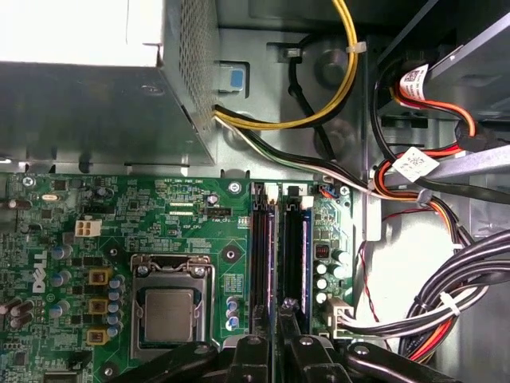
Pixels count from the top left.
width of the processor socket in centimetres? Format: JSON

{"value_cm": 3.0}

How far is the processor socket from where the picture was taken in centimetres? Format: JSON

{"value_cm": 19.6}

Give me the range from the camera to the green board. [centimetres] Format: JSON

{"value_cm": 20.6}

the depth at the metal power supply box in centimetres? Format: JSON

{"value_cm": 9.2}

